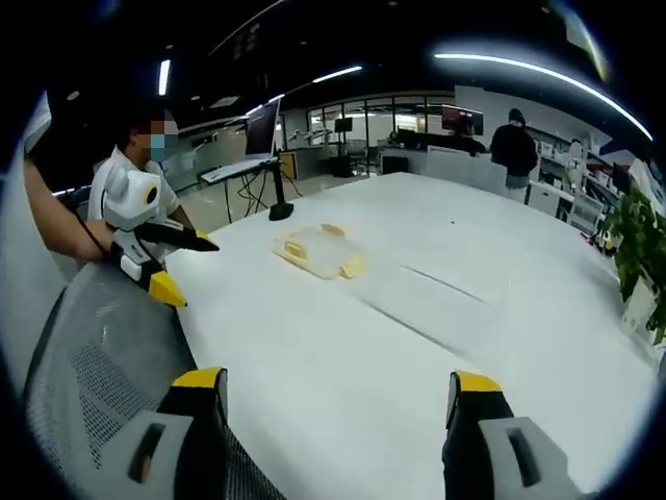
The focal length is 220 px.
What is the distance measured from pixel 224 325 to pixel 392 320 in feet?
0.729

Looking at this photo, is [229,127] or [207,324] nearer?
[207,324]

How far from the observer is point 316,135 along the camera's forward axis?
4.752 meters

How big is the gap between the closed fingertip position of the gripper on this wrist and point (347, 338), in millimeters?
118

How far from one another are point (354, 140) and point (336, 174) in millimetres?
1029

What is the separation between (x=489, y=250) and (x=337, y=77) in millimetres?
5893

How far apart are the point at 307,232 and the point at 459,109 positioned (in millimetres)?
3023

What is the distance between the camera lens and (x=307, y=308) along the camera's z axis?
28.6 cm

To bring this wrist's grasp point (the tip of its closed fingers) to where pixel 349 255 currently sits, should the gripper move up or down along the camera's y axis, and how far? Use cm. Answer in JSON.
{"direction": "up", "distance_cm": 7.2}

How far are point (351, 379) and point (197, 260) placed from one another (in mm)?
414

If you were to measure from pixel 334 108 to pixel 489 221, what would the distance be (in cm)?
574.6

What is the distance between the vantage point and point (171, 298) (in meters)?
0.164

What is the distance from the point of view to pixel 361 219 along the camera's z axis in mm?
534

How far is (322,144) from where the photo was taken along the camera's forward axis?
479.6cm

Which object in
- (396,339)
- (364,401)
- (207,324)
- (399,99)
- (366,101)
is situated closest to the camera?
(364,401)

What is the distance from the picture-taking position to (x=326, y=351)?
22.7 cm

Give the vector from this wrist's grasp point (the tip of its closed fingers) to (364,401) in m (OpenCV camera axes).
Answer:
(0.017, 0.071, 0.046)

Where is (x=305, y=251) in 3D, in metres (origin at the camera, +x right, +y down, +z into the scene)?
(-0.046, -0.023, 0.355)

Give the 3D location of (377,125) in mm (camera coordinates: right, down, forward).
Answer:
(1051, -3376, 4442)

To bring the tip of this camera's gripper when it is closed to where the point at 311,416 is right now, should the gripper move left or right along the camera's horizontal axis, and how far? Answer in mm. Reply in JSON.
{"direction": "left", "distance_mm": 31}

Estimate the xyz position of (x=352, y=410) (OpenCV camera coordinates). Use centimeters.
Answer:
(1.7, 13.2, 16.7)

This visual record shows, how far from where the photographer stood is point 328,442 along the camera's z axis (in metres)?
0.142

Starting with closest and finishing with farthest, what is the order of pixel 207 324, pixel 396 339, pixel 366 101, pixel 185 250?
pixel 396 339
pixel 207 324
pixel 185 250
pixel 366 101

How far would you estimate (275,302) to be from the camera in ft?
0.983

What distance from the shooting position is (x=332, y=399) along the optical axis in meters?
0.178

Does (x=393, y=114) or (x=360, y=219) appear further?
(x=393, y=114)

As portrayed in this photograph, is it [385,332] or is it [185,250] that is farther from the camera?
[185,250]
